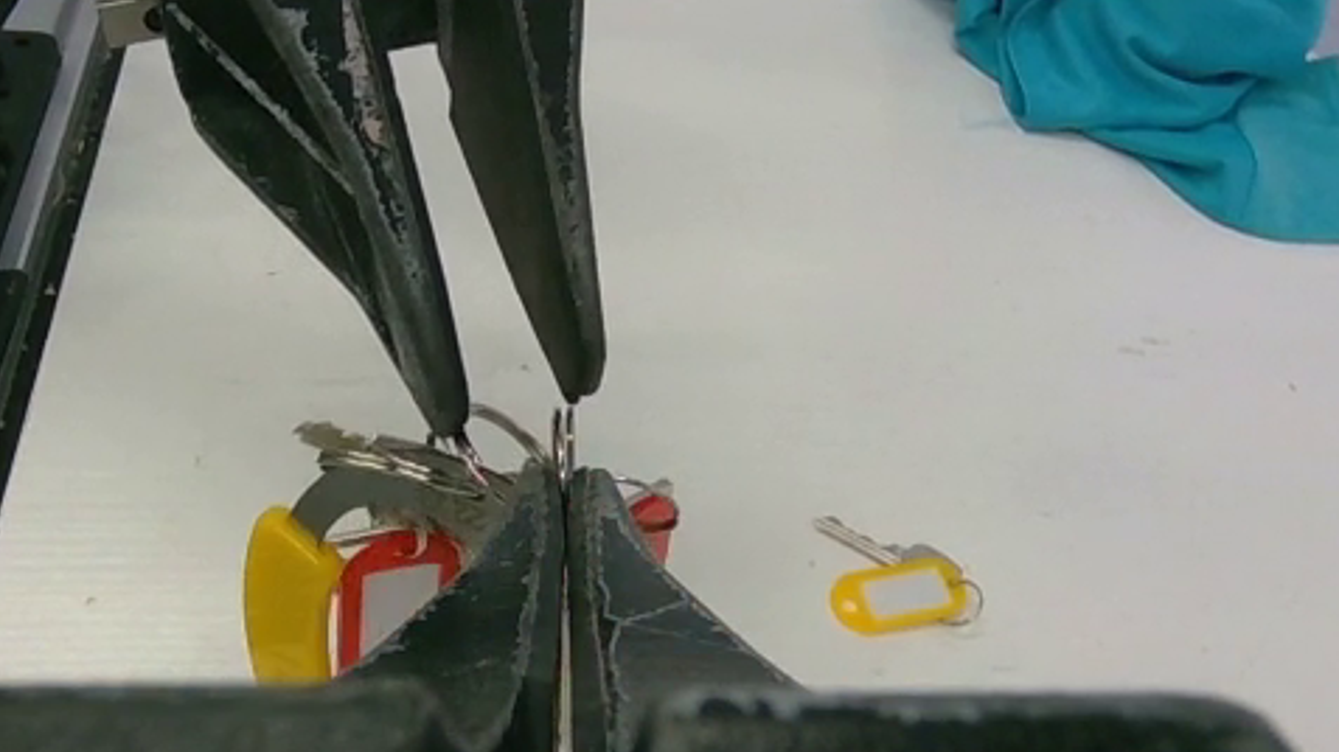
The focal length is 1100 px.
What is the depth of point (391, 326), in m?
0.160
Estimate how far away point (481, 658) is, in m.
0.083
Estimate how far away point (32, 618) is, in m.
0.328
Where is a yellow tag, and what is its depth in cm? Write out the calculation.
Pixel: (849, 599)
Opposite edges: (892, 565), (906, 631)
Span in the image = sqrt((906 - 892)^2 + (631 - 565)^2) = 67 px
Real span ≈ 2.3 cm
Depth = focal length * real span / span in the image = 1100 * 2.3 / 67 = 37.8 cm
